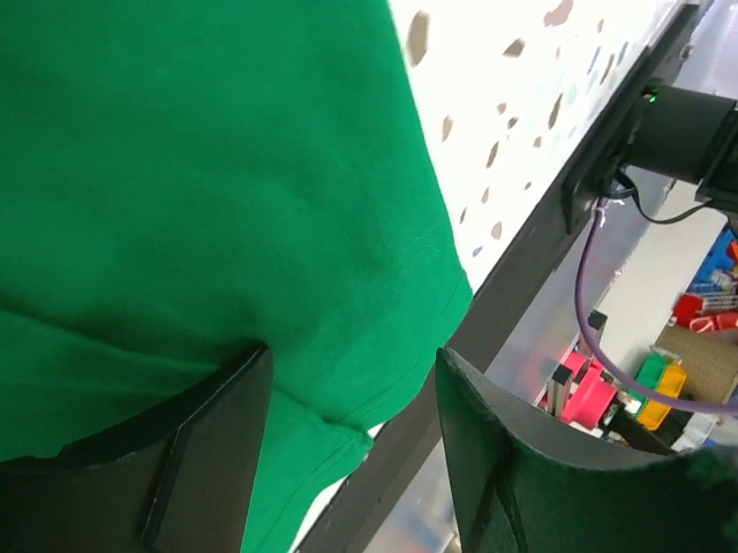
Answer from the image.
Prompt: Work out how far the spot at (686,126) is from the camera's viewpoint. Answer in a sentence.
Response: I'd estimate 321 millimetres.

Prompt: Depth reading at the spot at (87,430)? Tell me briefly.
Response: Roughly 111 millimetres from the viewpoint.

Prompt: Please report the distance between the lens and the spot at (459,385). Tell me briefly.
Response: About 108 millimetres.

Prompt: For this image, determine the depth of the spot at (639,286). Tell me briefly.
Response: 2186 millimetres from the camera.

